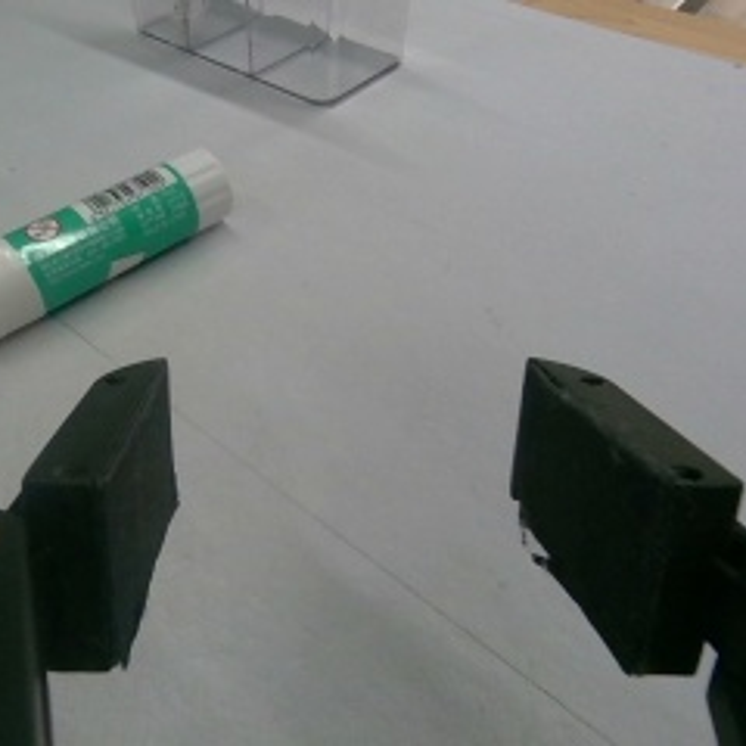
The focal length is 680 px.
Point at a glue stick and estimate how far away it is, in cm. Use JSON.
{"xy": [32, 271], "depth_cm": 18.9}
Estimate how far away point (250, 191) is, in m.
0.246
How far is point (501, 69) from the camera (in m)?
0.302
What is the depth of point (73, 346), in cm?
19.7
